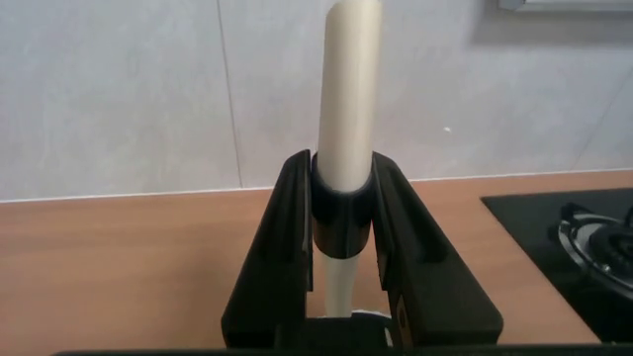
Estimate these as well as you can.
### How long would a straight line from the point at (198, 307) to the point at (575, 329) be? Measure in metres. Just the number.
0.520

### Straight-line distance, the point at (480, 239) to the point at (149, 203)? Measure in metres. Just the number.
0.593

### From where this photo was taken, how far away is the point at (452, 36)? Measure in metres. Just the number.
0.543

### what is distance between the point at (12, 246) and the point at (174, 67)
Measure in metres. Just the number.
0.368

